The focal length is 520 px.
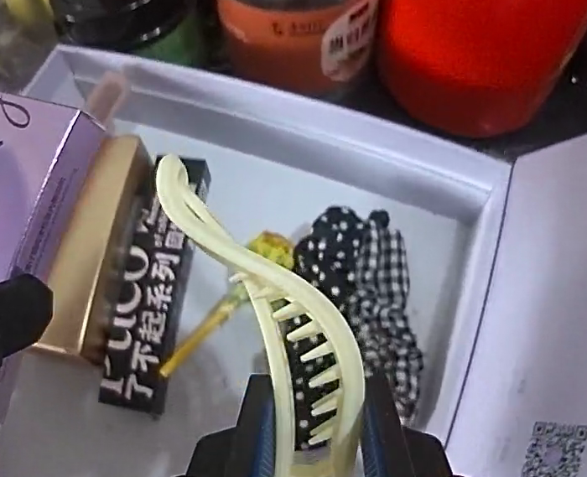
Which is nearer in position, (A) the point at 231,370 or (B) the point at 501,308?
(B) the point at 501,308

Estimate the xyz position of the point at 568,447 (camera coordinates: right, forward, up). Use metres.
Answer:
(0.071, 0.113, -0.054)

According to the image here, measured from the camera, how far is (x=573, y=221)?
15.1cm

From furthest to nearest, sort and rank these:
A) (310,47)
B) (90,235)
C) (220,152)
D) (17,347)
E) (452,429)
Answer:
(220,152) → (310,47) → (90,235) → (452,429) → (17,347)

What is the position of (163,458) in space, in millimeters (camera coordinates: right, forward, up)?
(-57, 206, -96)

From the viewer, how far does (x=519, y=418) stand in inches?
5.23

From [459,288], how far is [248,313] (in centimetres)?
9.4

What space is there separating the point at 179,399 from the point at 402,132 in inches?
5.83

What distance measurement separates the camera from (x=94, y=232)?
206mm

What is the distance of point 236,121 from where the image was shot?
0.237 metres

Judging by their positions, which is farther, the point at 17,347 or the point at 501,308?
the point at 501,308

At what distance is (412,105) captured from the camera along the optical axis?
0.259 m

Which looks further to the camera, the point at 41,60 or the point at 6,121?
the point at 41,60

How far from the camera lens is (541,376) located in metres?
0.134

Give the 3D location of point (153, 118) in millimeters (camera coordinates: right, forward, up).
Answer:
(-74, 261, 63)

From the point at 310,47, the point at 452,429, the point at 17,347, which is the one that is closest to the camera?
the point at 17,347

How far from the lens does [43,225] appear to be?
4.87 inches

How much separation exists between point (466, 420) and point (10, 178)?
6.05 inches

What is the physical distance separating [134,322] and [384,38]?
17.7 cm

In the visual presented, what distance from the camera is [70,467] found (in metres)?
0.205

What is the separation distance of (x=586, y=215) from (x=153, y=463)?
197mm

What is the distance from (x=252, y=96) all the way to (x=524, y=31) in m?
0.119

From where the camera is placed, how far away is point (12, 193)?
123 millimetres
